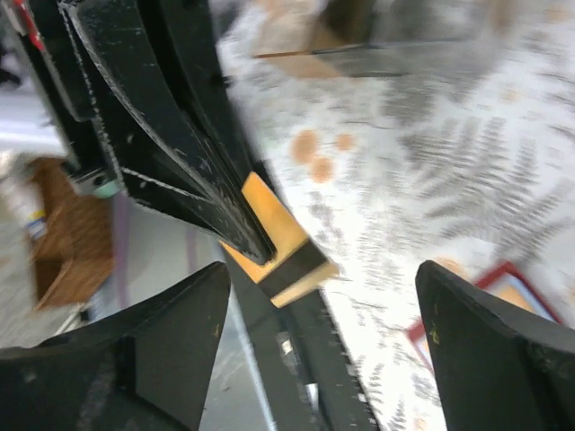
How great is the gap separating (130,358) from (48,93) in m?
0.132

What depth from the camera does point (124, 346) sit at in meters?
0.076

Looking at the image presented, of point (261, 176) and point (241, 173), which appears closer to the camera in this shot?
point (241, 173)

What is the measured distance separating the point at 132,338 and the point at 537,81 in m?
0.325

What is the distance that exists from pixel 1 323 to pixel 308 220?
2015 millimetres

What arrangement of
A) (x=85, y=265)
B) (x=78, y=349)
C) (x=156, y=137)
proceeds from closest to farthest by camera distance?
(x=78, y=349), (x=156, y=137), (x=85, y=265)

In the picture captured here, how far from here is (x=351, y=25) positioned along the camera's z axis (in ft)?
1.331

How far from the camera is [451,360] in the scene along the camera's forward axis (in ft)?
0.345

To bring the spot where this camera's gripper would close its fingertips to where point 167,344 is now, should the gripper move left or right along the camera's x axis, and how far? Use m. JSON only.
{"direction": "left", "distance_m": 0.042}

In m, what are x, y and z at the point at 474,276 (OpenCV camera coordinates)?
(0.148, 0.048, 0.292)

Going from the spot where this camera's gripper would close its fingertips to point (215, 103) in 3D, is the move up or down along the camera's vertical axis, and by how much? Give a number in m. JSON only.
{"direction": "up", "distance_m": 0.067}

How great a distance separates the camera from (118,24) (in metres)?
0.138

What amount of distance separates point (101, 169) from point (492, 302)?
7.03 inches

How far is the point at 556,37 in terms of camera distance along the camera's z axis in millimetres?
274

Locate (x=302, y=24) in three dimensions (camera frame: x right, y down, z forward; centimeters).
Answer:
(1.9, -23.1, 47.0)

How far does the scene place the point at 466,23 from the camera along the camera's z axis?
12.85 inches

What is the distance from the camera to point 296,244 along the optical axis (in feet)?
0.557

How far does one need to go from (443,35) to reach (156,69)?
11.38 inches

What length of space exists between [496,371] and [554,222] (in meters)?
0.236

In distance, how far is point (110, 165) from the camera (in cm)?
19.3

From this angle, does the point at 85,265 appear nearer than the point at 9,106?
No

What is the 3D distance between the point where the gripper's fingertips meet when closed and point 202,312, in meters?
0.050

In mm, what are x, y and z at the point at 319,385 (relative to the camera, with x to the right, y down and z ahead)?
(32, 168, 380)

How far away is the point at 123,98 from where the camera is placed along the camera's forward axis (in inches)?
5.83

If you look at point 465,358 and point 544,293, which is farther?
point 544,293

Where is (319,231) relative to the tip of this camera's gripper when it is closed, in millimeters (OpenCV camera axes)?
(21, -3, 261)

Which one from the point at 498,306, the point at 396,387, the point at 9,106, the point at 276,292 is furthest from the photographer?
the point at 9,106
